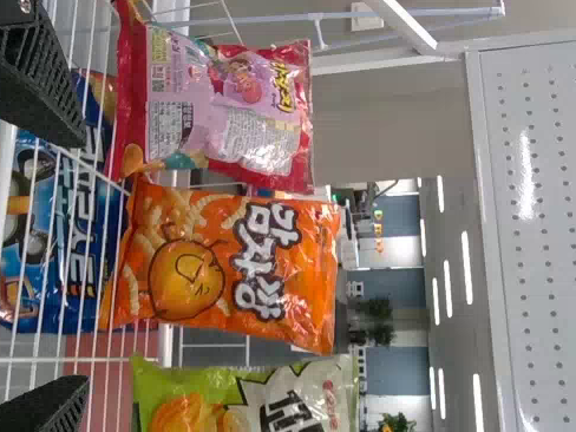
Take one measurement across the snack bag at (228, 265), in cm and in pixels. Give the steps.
Real size ~ 21.1 cm
Opposite edges: (121, 252), (335, 278)
Size in the image = sqrt((335 - 121)**2 + (278 - 252)**2) = 216 px
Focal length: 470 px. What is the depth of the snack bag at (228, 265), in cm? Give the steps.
Depth = focal length * real size / size in the image = 470 * 21.1 / 216 = 45.9 cm
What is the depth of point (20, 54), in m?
0.118
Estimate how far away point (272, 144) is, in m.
0.492
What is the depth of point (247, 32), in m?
1.808
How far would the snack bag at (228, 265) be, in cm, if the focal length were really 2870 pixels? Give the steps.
Depth = focal length * real size / size in the image = 2870 * 21.1 / 216 = 280.4 cm
